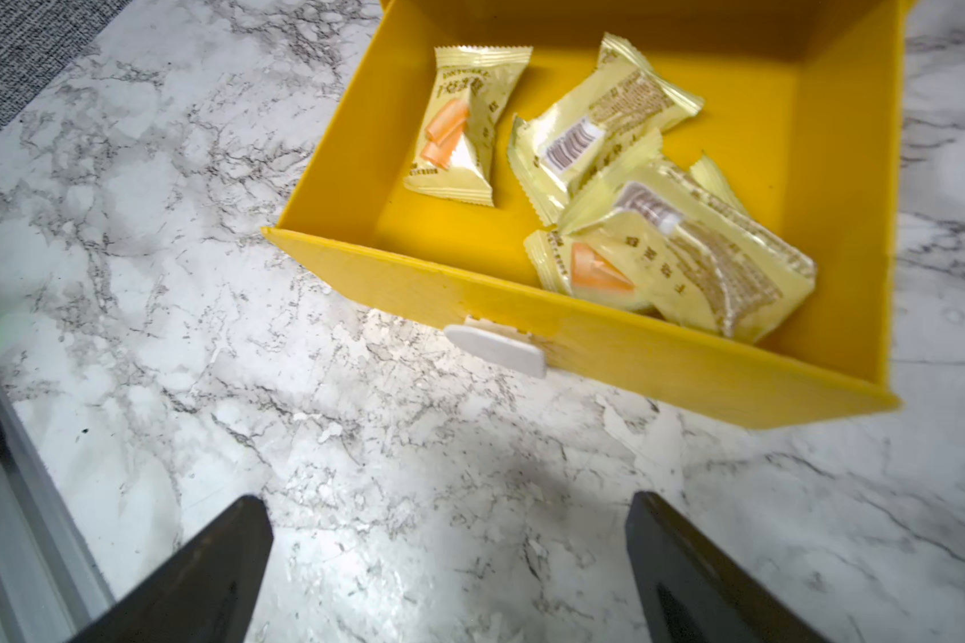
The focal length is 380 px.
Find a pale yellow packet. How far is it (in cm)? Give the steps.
Pixel: (478, 71)
Endpoints: (448, 198), (484, 47)
Apparent span = √((484 - 448)² + (198 - 47)²) = 155 px
Physical span ≈ 8.0 cm
Depth = focal length × physical span / apparent span = 380 × 8.0 / 155 = 19.6 cm
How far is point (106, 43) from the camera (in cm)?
44.1
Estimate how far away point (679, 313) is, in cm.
13.4
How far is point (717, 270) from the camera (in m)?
0.12
